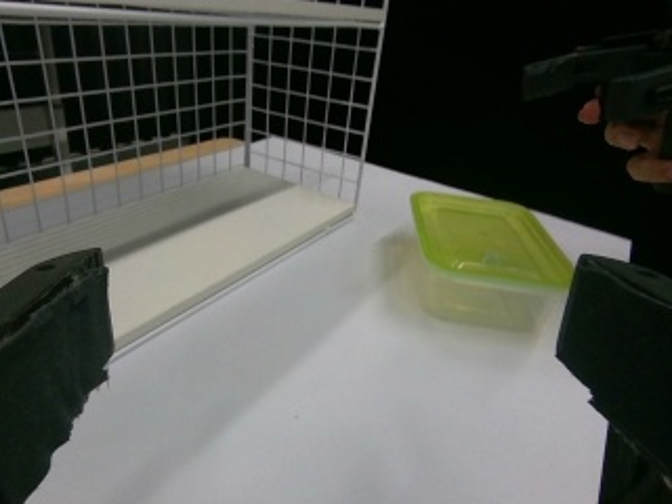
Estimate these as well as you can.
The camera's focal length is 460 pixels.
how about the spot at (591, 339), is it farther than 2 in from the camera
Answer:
Yes
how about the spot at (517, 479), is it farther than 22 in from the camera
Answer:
No
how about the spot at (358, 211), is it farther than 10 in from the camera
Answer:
Yes
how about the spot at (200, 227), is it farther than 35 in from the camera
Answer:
No
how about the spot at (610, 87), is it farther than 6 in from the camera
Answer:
Yes
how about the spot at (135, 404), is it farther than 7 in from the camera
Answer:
Yes
